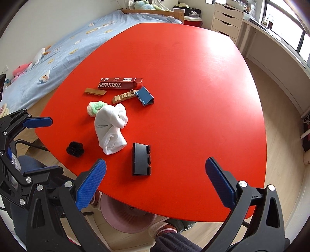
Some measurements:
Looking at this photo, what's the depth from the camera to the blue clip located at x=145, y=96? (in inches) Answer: ~7.4 in
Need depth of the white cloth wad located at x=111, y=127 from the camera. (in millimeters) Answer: ~152 mm
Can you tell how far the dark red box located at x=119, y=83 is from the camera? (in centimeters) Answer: ~20.8 cm
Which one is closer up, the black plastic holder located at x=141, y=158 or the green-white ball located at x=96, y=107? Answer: the black plastic holder
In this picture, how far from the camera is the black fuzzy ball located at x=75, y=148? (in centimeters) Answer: ~14.2 cm
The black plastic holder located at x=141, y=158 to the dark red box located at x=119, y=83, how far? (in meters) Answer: ~0.146 m
